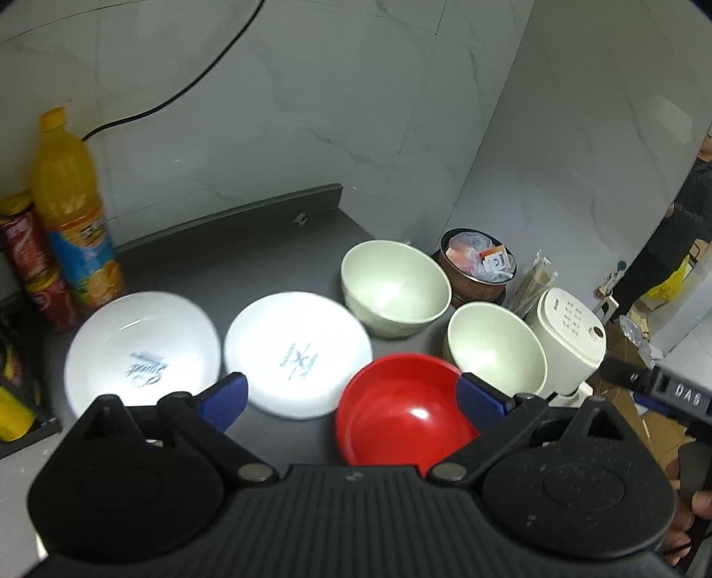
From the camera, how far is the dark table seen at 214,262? Around 0.472 metres.
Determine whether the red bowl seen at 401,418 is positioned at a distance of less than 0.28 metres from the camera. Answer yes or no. No.
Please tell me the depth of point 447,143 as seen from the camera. Around 0.768 metres.
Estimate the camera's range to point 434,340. Around 0.460 metres.
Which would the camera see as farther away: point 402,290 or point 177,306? Point 402,290.
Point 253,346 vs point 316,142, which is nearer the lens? Point 253,346.
